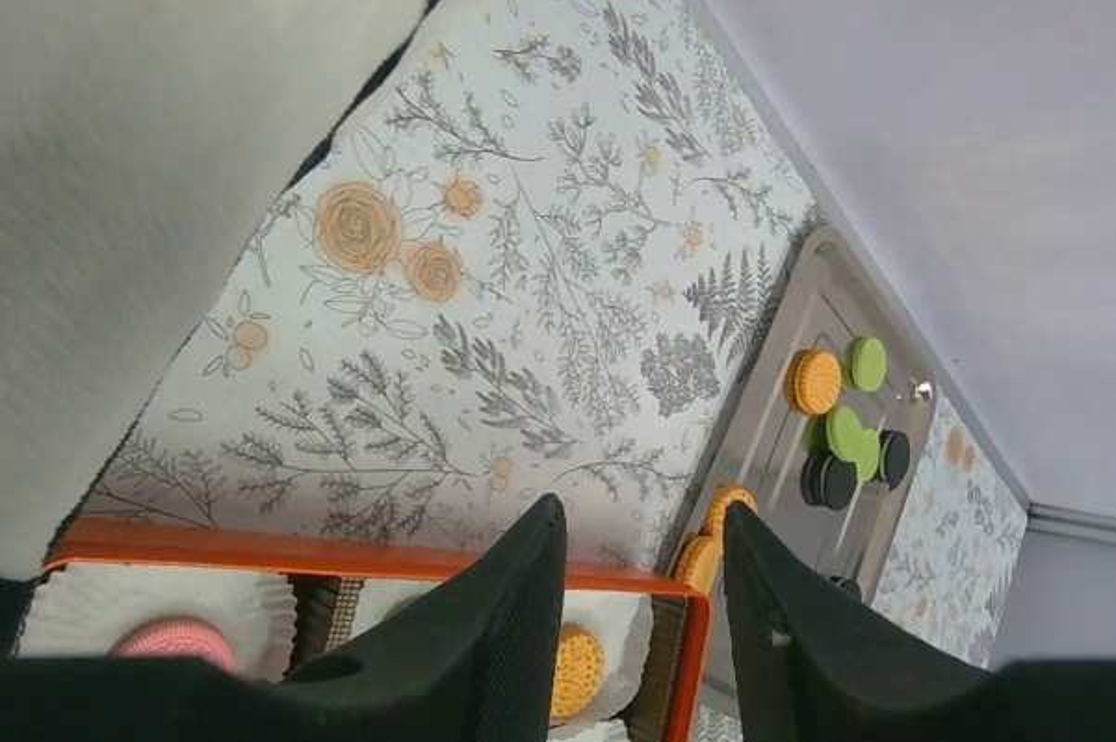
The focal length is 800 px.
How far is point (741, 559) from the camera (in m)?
0.116
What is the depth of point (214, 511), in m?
0.314
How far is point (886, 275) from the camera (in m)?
0.688
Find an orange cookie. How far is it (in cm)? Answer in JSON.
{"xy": [580, 653], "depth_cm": 44.0}
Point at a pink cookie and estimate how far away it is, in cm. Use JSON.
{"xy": [175, 635], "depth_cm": 29.6}
